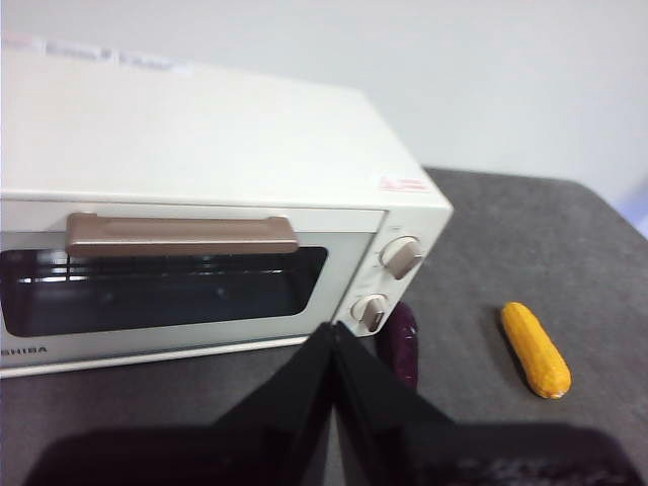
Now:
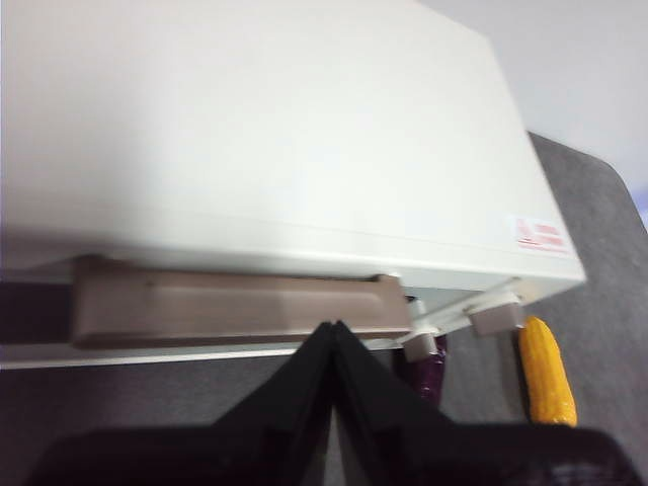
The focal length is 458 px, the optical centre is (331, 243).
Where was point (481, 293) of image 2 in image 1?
[375, 235]
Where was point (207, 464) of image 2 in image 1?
on the gripper
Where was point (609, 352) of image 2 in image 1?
[611, 327]
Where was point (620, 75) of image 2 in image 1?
[531, 102]
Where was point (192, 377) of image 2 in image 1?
[197, 378]
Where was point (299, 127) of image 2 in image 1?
[201, 144]
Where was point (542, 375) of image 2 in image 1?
[524, 343]
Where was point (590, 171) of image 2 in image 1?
[556, 189]
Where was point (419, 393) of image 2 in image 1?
[396, 365]
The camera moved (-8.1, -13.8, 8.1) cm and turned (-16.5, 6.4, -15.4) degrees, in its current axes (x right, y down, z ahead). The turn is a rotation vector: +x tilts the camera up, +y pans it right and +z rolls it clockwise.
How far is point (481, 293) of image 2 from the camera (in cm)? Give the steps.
Match in image 1: (375, 235)
Lens distortion: small
Without the rotation = (375, 235) rotated by (16.5, -6.4, 15.4) degrees = (344, 106)
Shift in y = 106 - 293 = -187 px
Pixels from centre = 106 - 243 = -137 px
Depth = (focal length * move down - pixels from centre * move ahead) / shift = (458 * (-13.8) - (-137) * 8.1) / (-187) = (-6320.4 - (-1109.7)) / (-187) = -5210.7 / (-187) = 27.9 cm
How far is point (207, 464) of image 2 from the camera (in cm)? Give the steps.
Match in image 1: it moves with the camera, so can't triangulate
Estimated depth: about 5.2 cm
